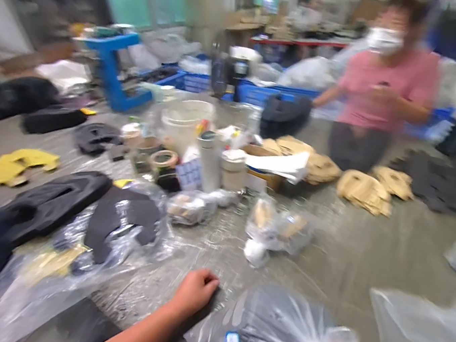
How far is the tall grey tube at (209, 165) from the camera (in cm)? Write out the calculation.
Edges: (207, 130), (214, 190)
True size ≈ 20.9 cm
Size in pixels = sqrt((214 - 207)^2 + (190 - 130)^2) = 60 px
Focal length ≈ 220 px
Distance = focal length * true size / size in pixels = 220 * 20.9 / 60 = 76.6 cm
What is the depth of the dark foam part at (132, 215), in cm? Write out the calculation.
Edges: (106, 193), (105, 260)
True size ≈ 21.2 cm
Size in pixels = sqrt((106 - 105)^2 + (260 - 193)^2) = 67 px
Distance = focal length * true size / size in pixels = 220 * 21.2 / 67 = 69.6 cm
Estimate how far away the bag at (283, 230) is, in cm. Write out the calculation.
Edges: (285, 211), (257, 267)
True size ≈ 18.1 cm
Size in pixels = sqrt((285 - 257)^2 + (267 - 211)^2) = 63 px
Distance = focal length * true size / size in pixels = 220 * 18.1 / 63 = 63.2 cm
